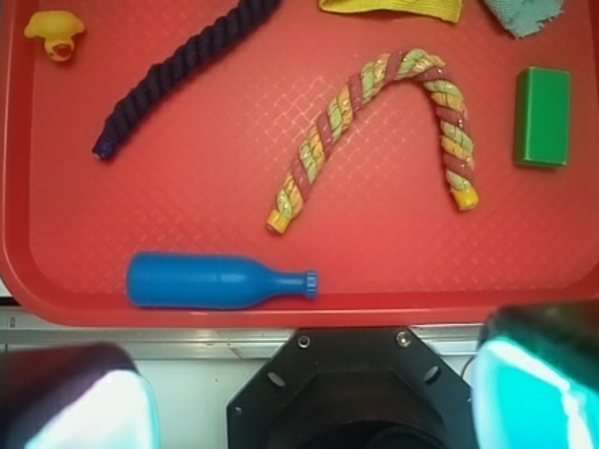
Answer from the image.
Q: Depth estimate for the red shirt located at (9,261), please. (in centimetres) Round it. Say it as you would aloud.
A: Not visible
Q: Depth estimate for the spot at (101,144), please. (in centimetres) Round it. Say it as you would aloud.
A: Twenty-seven centimetres
Q: Depth estimate for the spot at (41,233), please. (in centimetres) Round it. Say it as you would aloud.
A: Twenty-eight centimetres
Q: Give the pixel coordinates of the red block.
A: Red block not visible
Q: Point to the small bright-blue plastic bottle.
A: (218,283)
